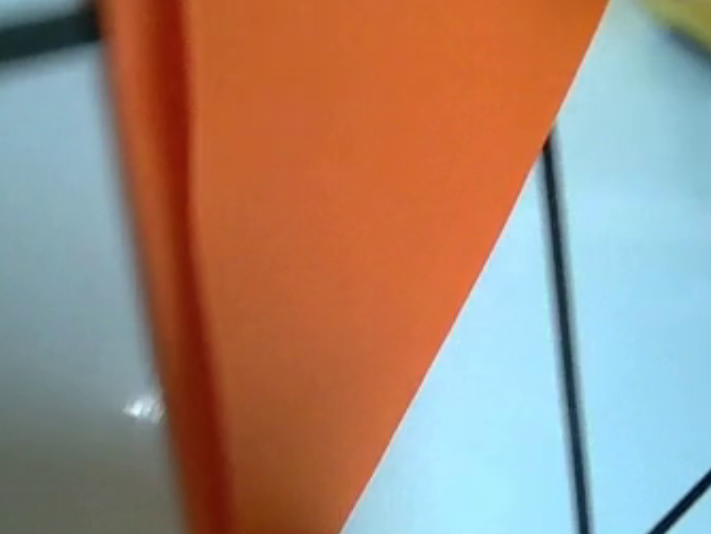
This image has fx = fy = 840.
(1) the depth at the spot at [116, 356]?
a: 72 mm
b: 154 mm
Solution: a
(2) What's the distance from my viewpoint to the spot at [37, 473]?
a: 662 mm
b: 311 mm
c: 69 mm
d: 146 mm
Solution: c
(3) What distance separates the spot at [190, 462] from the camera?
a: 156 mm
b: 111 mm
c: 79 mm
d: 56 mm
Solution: c
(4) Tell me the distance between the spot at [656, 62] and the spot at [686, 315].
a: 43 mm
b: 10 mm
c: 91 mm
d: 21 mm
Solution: a
